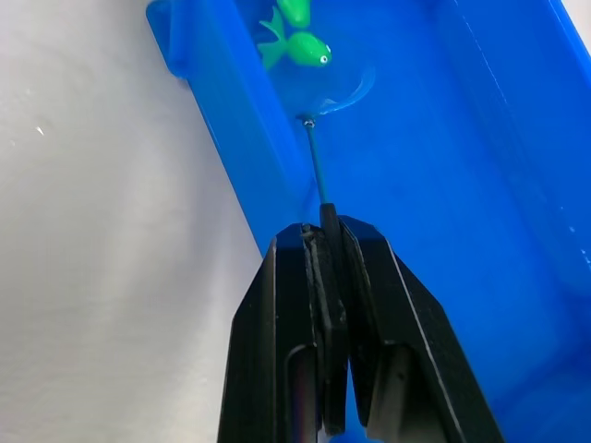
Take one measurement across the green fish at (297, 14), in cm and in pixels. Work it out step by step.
Physical span: about 1.3 cm
Edges: (283, 14), (309, 14)
Apparent span = 309 - 283 = 26 px
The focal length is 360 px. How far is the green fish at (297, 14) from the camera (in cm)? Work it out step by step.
Distance = focal length * physical span / apparent span = 360 * 1.3 / 26 = 18.0 cm
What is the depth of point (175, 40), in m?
0.159
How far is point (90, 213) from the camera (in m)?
0.155
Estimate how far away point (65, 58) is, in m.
0.169
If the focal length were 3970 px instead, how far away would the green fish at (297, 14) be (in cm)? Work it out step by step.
Distance = focal length * physical span / apparent span = 3970 * 1.3 / 26 = 198.5 cm
